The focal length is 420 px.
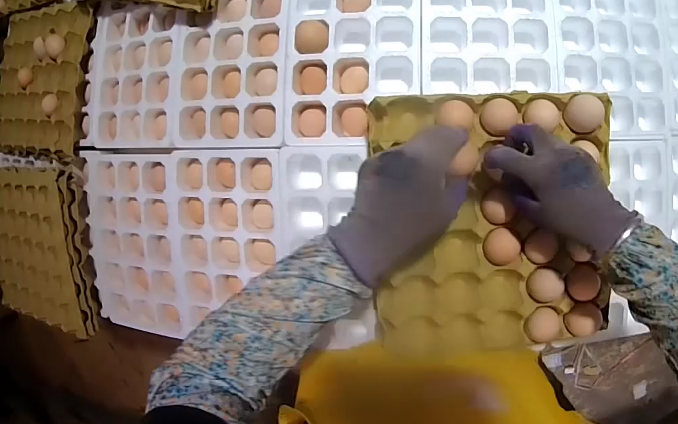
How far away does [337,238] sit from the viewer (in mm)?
355

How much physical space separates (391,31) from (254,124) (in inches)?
9.49

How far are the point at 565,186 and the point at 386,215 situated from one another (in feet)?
0.528

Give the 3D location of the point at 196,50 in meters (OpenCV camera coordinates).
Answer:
(-0.231, -0.236, 0.591)

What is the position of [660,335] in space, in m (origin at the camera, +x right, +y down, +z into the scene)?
(0.279, 0.126, 0.285)

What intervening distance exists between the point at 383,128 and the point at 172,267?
409mm

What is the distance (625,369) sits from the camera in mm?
1257

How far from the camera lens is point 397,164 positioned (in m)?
0.355

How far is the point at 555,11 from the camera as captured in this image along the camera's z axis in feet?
1.516

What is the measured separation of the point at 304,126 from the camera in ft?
1.890

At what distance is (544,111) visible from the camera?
1.328 feet

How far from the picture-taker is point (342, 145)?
541 millimetres

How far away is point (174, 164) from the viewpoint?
0.603 meters

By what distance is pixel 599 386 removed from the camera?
1.277 m

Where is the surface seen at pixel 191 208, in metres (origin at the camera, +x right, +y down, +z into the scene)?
(-0.232, 0.001, 0.628)

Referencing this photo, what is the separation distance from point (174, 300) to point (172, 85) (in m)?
0.332
